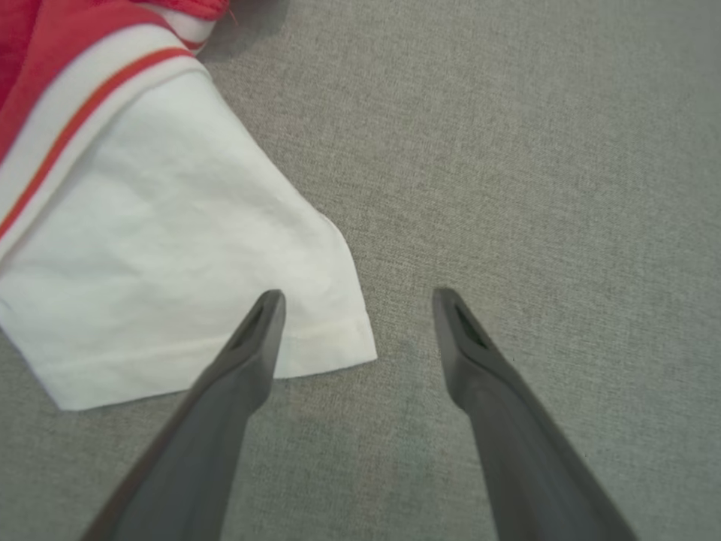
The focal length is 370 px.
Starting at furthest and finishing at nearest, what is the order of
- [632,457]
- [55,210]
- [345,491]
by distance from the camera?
[632,457] → [345,491] → [55,210]

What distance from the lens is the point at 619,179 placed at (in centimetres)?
18.8

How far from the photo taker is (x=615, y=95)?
0.205m

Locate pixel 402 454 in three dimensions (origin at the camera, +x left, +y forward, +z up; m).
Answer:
(-0.016, 0.142, -0.070)

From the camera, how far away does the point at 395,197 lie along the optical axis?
160 millimetres

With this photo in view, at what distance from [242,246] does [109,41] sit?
68 millimetres

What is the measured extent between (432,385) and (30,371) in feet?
0.490

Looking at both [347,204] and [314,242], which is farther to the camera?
[347,204]

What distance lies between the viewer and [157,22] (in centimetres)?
10.5

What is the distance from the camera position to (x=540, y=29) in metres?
0.208

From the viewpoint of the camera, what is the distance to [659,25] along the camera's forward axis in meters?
0.238

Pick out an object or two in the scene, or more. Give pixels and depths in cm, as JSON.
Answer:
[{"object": "white sleeve", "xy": [165, 264], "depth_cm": 11.8}]

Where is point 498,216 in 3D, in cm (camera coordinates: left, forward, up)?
(-6.1, 16.8, 2.4)

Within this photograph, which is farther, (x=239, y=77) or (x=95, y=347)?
(x=239, y=77)

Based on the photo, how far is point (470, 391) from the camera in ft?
0.270

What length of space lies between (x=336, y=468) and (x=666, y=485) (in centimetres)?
14.3

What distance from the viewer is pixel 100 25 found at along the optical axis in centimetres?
9.6

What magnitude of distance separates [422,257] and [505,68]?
0.116 metres
